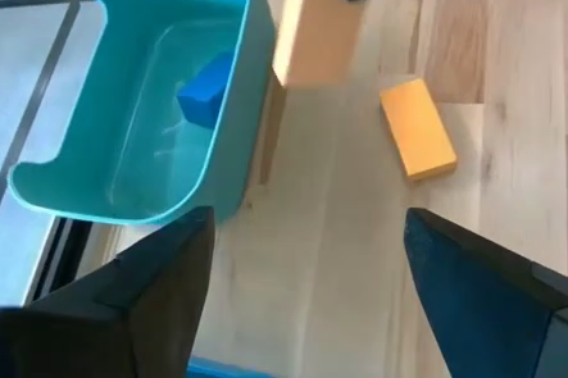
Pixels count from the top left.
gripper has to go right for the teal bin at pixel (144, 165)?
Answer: No
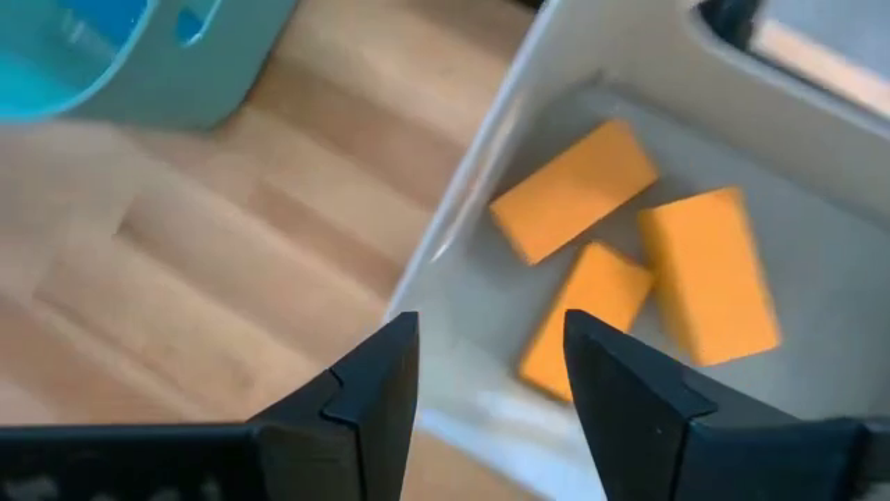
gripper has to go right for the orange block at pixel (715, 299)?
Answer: Yes
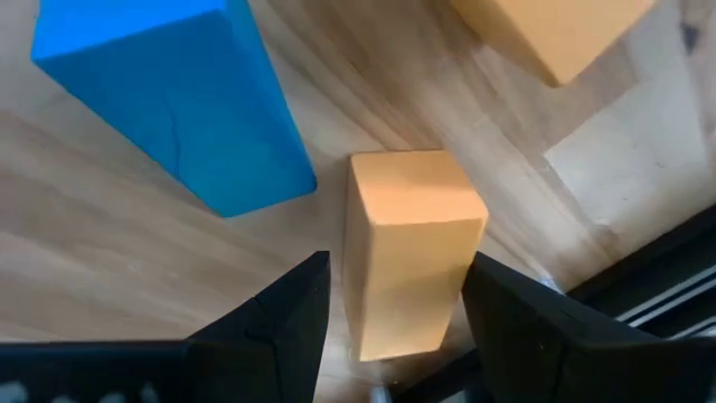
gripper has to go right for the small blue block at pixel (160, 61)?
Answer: No
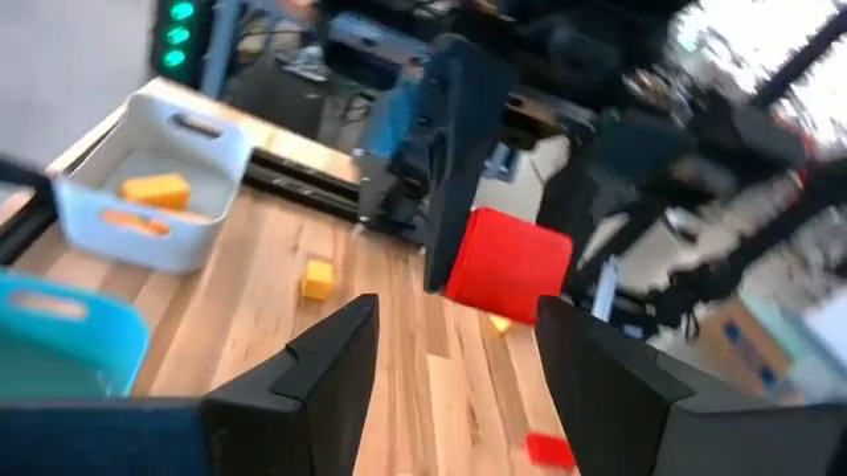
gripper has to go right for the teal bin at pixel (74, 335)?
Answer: No
